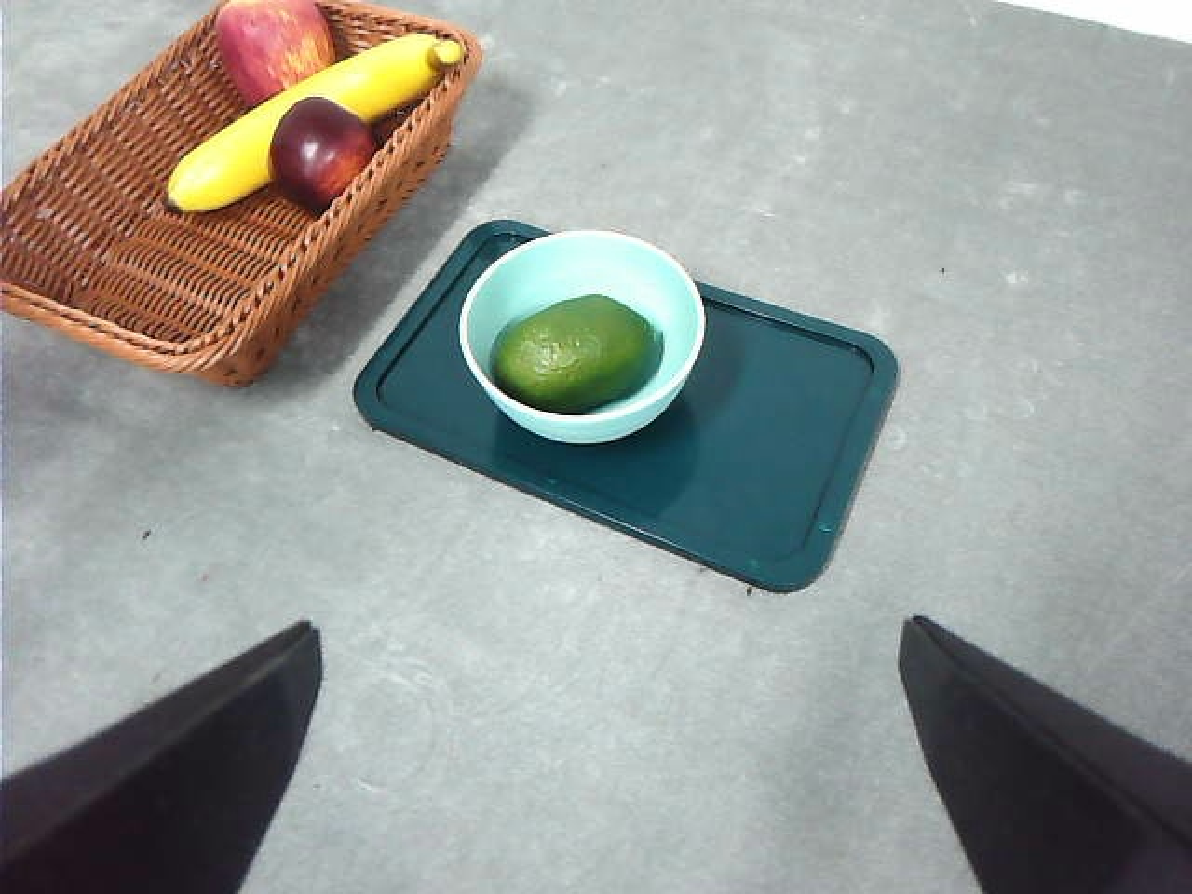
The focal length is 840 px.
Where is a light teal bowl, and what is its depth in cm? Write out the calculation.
Pixel: (582, 252)
Edges: (507, 254), (664, 410)
Apparent size = √((664 - 507)² + (410 - 254)²) = 221 px
Actual size ≈ 11.7 cm
Depth = focal length · actual size / apparent size = 840 · 11.7 / 221 = 44.5 cm
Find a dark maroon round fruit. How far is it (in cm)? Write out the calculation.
Pixel: (321, 148)
Edges: (285, 194), (346, 112)
Apparent size = √((346 - 285)² + (194 - 112)²) = 102 px
Actual size ≈ 6.0 cm
Depth = focal length · actual size / apparent size = 840 · 6.0 / 102 = 49.4 cm
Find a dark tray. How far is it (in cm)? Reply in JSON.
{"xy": [783, 457], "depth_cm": 43.6}
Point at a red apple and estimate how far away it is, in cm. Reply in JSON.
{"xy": [272, 41], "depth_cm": 52.9}
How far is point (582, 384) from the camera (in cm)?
41.8
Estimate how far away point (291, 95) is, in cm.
52.0
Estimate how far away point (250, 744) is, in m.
0.103
